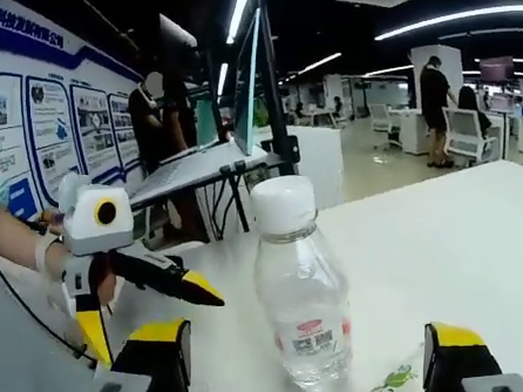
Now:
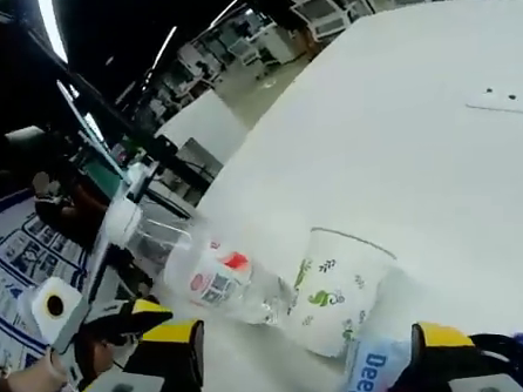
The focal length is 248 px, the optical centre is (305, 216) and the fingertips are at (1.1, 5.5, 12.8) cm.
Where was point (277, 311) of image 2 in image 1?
[323, 382]
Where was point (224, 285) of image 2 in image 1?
[324, 342]
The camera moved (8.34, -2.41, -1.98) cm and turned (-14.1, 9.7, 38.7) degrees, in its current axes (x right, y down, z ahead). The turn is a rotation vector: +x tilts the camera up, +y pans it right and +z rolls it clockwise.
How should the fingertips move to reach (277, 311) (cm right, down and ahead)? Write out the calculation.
In image 1: (323, 382)
Lens distortion: too large to triangulate
Estimated depth ≈ 22.2 cm
Right of the camera ≈ -2.6 cm
Down from the camera ≈ 9.0 cm
From the fingertips = (right, down, depth) - fingertips = (-2.6, 9.0, 22.2) - (1.1, 5.5, 12.8) = (-3.7, 3.5, 9.4) cm
Is that point where the fingertips would close? no
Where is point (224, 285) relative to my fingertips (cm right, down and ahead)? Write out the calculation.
In image 1: (324, 342)
Lens distortion: too large to triangulate
Estimated depth ≈ 17.3 cm
Right of the camera ≈ -6.0 cm
Down from the camera ≈ 5.2 cm
From the fingertips = (right, down, depth) - fingertips = (-6.0, 5.2, 17.3) - (1.1, 5.5, 12.8) = (-7.1, -0.3, 4.5) cm
Is that point where the fingertips would close? no
